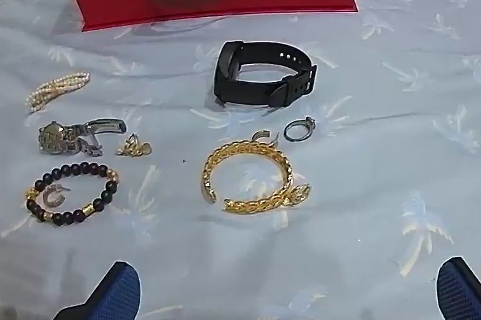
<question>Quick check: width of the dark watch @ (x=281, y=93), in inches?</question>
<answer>About 3.1 in.</answer>
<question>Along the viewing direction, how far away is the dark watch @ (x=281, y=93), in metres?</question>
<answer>The depth is 0.298 m.</answer>
